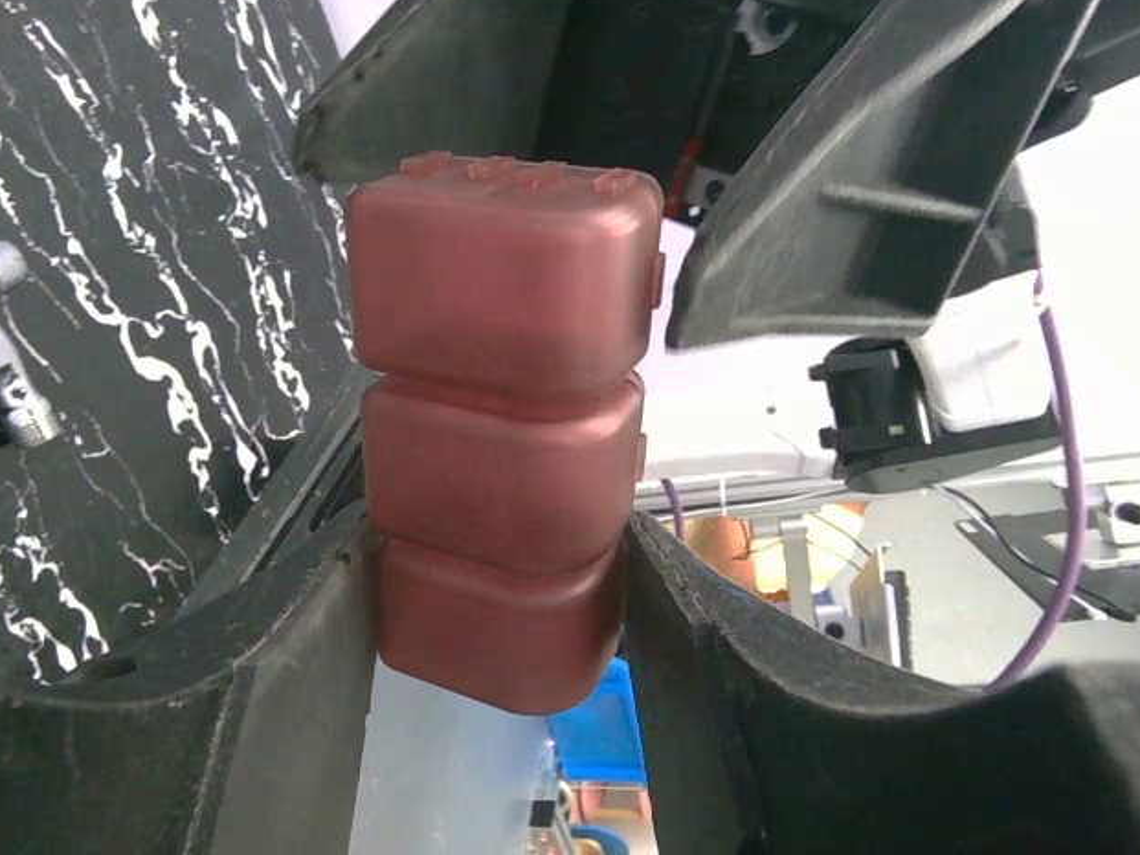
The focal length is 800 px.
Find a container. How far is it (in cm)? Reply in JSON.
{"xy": [502, 248], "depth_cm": 9.7}
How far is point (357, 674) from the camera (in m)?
0.116
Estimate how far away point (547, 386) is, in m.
0.104
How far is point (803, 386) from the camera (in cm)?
52.6
